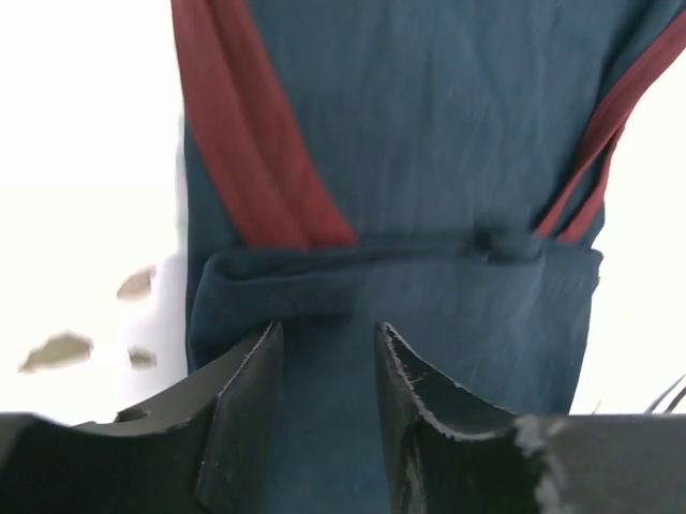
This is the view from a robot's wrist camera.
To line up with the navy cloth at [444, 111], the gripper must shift right.
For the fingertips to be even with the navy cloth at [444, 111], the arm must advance 0.10 metres.
